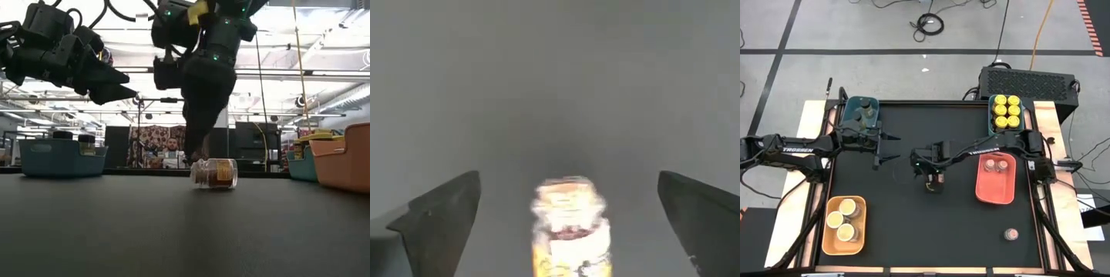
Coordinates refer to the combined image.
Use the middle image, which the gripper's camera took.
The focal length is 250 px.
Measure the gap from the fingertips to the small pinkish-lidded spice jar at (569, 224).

1.8 cm in a straight line.

